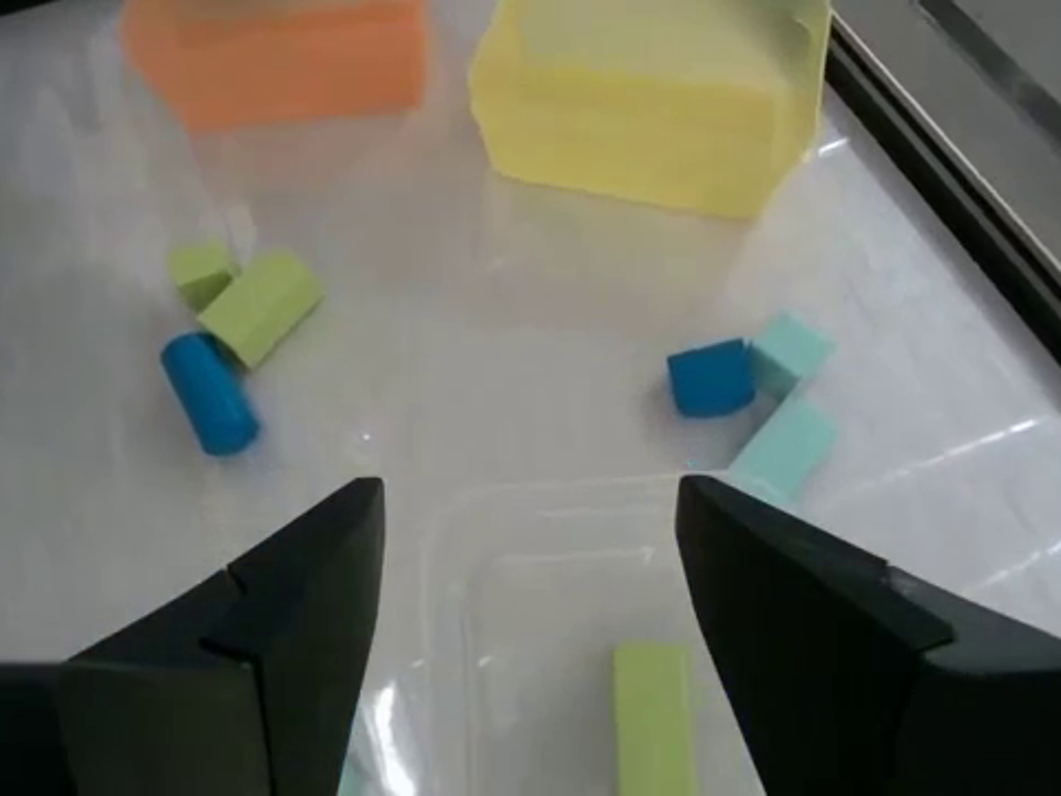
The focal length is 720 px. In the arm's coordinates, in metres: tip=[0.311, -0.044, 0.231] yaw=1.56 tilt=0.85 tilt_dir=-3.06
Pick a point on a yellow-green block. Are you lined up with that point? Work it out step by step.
Yellow-green block: pixel (653, 706)
Where the gripper would land if it went straight down: (561, 684)
Error right in the image ≈ 0.036 m
Error up in the image ≈ -0.011 m
Image right, in the arm's axes = (cos(yaw), sin(yaw)) = (cos(1.56), sin(1.56)) = (0.011, 1.000)
Image up, in the arm's axes = (-sin(yaw), cos(yaw)) = (-1.000, 0.011)
Move = error right × image right + error up × image up = 0.036 × (0.011, 1.000) + (-0.011) × (-1.000, 0.011) = (0.011, 0.036) m
New position = tip + move = (0.311, -0.044) + (0.011, 0.036) = (0.322, -0.008) m
Length of the move = √(0.011² + 0.036²) = 0.038 m
Lined up (within 0.02 m)? 0.038 ≥ 0.02, so no
